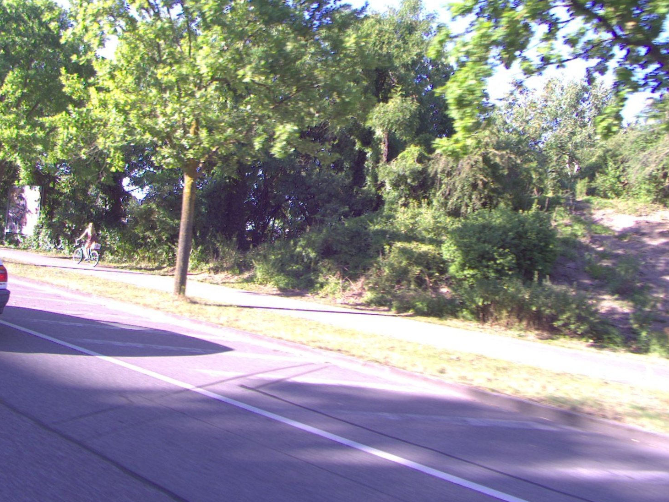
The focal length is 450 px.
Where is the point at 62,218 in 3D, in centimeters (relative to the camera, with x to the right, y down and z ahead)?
(-1387, -159, 2209)

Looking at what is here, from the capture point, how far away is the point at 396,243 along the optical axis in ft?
56.3

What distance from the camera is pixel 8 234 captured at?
27215 mm

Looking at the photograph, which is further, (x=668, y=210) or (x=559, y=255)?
(x=668, y=210)

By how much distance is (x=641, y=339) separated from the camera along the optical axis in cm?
1190

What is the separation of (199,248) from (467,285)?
35.5 feet

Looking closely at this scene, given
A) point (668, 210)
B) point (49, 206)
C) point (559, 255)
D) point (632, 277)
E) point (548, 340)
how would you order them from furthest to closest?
point (49, 206) > point (668, 210) > point (559, 255) > point (632, 277) > point (548, 340)

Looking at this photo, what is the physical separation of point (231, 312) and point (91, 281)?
5987 mm

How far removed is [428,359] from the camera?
830 cm

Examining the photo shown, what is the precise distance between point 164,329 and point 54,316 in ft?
6.49

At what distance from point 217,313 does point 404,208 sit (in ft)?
40.4

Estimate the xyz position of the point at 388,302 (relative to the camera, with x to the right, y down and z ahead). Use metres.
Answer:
(1.74, 1.60, 14.74)

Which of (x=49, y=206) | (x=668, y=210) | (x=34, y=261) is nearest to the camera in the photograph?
(x=34, y=261)

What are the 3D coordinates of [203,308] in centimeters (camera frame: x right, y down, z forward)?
(-319, 135, 1073)

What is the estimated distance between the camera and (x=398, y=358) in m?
7.76

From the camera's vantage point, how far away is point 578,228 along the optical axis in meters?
18.2

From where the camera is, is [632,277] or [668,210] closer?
[632,277]

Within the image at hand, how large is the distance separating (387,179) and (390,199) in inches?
70.4

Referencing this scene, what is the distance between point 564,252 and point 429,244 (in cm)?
471

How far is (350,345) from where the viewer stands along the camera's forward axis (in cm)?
862

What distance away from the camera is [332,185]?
833 inches

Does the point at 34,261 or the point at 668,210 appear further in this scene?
the point at 668,210

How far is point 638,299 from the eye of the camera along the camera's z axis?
44.4 feet
